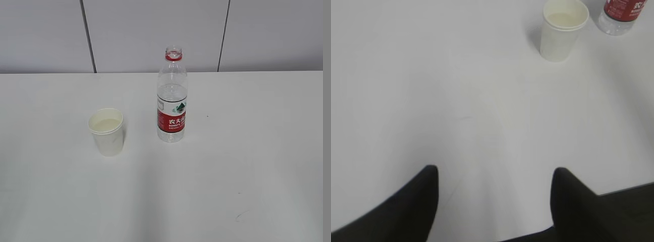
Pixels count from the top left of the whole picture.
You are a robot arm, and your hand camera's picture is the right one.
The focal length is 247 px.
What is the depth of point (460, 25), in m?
0.49
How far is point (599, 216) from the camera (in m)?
0.08
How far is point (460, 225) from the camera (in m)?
0.31
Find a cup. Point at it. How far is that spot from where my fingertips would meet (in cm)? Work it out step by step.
Where the fingertips would meet: pixel (497, 177), depth ~ 12.0 cm
Cup: pixel (563, 30), depth ~ 36.6 cm
Forward = object depth - fingertip depth = 36.6 - 12.0 = 24.6 cm
Right of the fingertips ~ 10.2 cm
Down from the fingertips ~ -15.2 cm
Distance = sqrt(forward**2 + right**2 + down**2) = sqrt(24.6**2 + 10.2**2 + (-15.2)**2) = 30.7 cm
